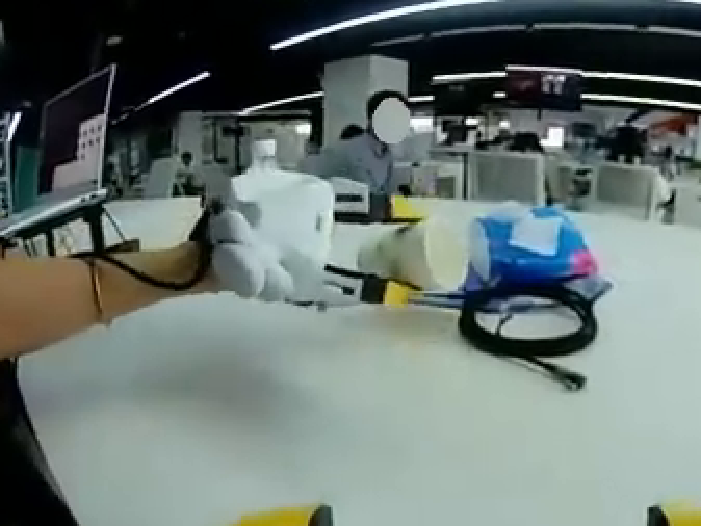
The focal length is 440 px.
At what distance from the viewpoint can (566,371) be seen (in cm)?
27.5

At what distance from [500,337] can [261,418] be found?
0.20 m

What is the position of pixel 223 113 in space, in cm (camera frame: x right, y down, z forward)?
(-192.3, -213.5, 592.7)

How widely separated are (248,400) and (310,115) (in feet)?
20.14

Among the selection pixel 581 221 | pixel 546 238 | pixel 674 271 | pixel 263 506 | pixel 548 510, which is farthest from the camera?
pixel 581 221

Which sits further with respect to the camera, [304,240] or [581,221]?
[581,221]

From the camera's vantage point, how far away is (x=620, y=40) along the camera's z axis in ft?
13.80

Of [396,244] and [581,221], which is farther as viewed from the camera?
[581,221]

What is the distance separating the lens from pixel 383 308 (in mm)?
450

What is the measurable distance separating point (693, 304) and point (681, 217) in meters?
2.80

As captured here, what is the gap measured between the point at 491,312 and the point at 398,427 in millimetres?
195

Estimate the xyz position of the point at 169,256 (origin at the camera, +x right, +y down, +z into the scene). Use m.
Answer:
(-0.138, -0.008, 0.313)

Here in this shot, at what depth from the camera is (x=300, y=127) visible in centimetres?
604.1

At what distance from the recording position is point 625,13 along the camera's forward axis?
3.65 meters

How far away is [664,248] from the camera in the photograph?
0.64 meters

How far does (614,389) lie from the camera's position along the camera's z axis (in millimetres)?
255

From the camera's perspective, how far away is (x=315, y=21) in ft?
15.46

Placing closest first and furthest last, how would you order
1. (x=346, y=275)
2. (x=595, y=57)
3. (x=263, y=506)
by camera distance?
(x=263, y=506) → (x=346, y=275) → (x=595, y=57)

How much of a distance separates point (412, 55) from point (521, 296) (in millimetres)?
6006

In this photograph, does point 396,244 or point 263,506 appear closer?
point 263,506

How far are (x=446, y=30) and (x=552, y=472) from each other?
569.5 cm

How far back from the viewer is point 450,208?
114.0 cm

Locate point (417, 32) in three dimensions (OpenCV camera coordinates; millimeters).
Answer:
(658, -2988, 5093)
